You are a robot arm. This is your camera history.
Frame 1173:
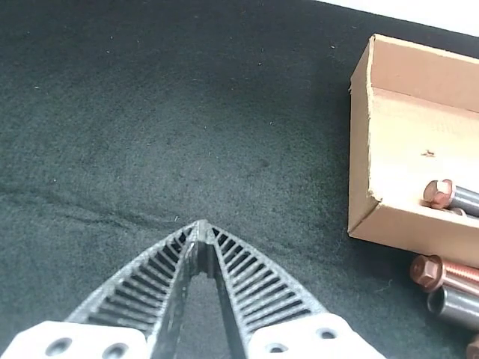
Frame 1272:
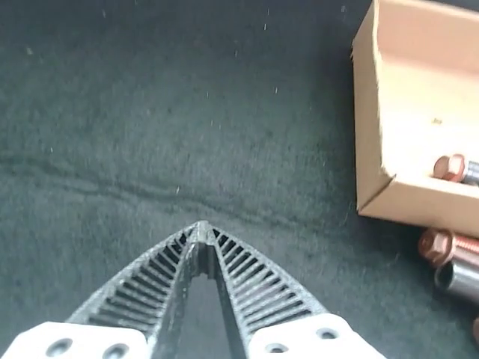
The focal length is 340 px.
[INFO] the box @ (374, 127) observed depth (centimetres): 17.1
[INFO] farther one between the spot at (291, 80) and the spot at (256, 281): spot at (291, 80)
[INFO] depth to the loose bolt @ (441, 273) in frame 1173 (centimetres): 16.1
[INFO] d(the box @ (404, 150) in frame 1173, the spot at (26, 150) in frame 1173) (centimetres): 22.3
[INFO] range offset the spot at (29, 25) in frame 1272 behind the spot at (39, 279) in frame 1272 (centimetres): 7.4
